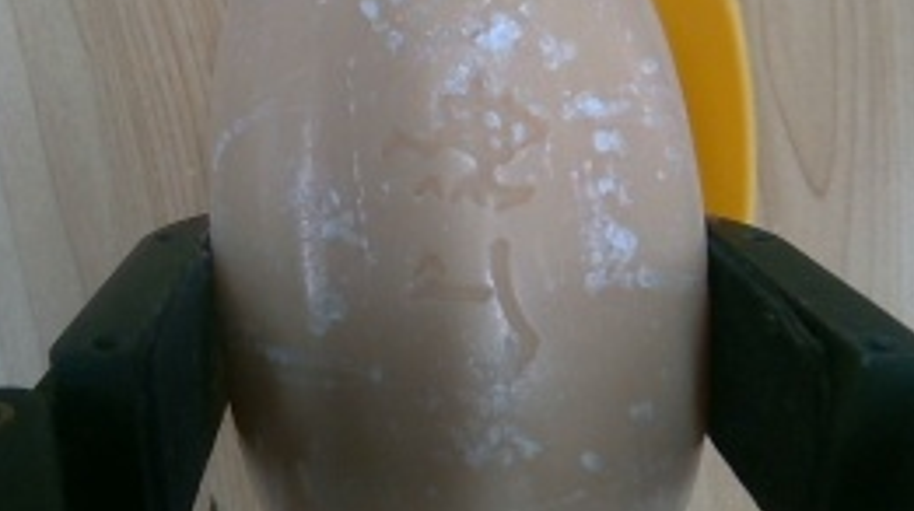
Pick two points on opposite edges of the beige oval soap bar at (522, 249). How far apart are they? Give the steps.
Physical span ≈ 5.2 cm
Edge pixels: (220, 262), (703, 242)
Apparent span = √((703 - 220)² + (262 - 242)²) = 483 px
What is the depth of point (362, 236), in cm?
7.3
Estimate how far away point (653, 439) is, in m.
0.079
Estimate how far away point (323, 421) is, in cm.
7.6
